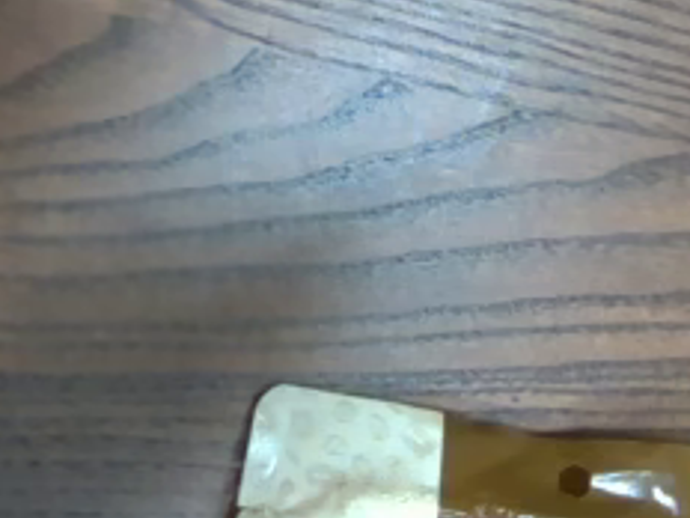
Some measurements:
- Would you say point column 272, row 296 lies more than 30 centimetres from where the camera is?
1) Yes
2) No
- 2
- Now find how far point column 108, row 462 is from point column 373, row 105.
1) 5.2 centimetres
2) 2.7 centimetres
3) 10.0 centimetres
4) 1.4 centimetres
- 3
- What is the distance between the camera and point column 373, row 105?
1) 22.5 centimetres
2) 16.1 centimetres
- 1
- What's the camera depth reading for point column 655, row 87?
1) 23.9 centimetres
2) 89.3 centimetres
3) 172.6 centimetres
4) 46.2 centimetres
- 1
